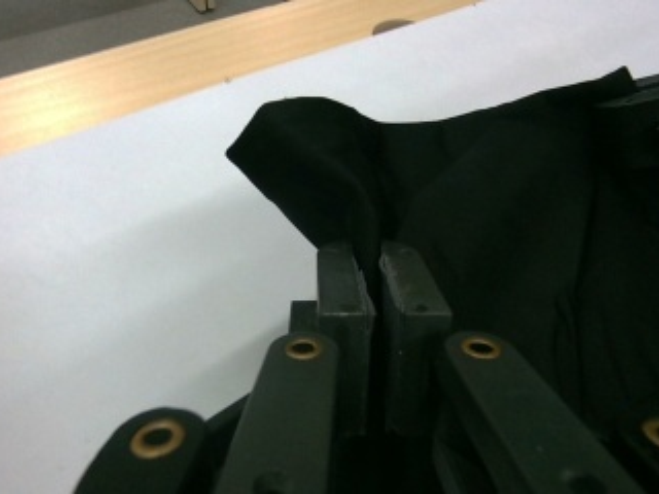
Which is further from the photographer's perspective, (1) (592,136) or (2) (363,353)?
(1) (592,136)

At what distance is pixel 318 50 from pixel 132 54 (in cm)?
12.8

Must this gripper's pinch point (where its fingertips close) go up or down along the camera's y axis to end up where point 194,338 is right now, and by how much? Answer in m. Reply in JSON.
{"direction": "down", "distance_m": 0.028}

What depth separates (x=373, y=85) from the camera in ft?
0.89

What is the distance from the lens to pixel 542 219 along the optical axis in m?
0.16

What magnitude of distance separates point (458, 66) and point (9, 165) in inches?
10.29

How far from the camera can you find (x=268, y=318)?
179 mm

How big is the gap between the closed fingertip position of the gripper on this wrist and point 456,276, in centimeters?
4.6

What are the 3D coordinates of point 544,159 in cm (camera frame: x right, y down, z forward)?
(7.7, -3.1, 15.9)

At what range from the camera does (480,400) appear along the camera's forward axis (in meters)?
0.06

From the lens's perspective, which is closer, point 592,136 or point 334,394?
point 334,394

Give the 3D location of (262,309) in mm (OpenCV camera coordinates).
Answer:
(-27, 25, 181)

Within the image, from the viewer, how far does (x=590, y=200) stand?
0.16m

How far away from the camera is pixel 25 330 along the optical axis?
0.17 metres

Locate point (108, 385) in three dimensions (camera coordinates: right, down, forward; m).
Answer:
(-0.080, 0.050, 0.160)

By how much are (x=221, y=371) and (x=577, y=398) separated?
12.5 cm

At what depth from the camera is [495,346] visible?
0.232ft

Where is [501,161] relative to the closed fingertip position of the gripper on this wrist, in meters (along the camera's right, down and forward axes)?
(0.051, -0.037, 0.043)

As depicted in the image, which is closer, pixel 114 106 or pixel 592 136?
pixel 592 136

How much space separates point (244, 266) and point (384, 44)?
19.2 cm

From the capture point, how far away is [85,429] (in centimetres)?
15.1

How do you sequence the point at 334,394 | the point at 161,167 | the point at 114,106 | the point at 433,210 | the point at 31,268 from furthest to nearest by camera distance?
the point at 114,106 > the point at 161,167 > the point at 31,268 > the point at 433,210 > the point at 334,394

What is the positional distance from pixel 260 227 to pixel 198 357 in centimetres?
6.5

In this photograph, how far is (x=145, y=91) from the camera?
28.1 cm

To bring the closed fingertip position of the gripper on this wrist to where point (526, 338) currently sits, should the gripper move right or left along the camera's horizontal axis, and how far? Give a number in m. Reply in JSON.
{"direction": "right", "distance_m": 0.058}

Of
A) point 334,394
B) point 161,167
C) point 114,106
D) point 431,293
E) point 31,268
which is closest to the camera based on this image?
point 334,394

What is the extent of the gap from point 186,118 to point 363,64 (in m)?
0.12
